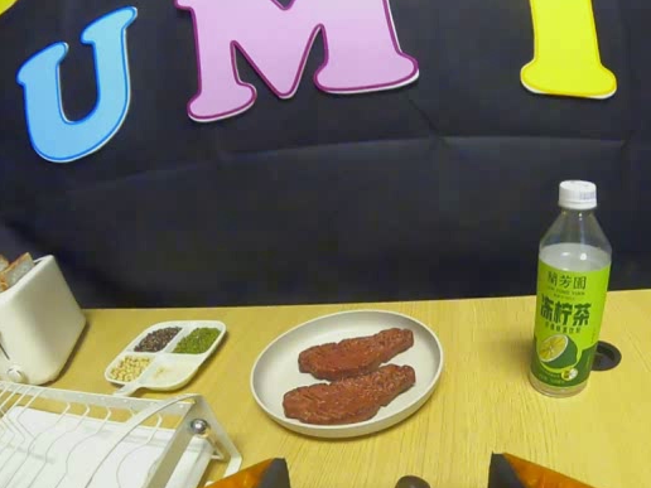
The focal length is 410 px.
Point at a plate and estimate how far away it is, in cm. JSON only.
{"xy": [275, 375], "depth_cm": 41.5}
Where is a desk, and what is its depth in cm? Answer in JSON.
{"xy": [644, 433], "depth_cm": 28.1}
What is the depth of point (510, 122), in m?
0.519
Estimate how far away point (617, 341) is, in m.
0.395
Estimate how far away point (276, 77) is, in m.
0.492
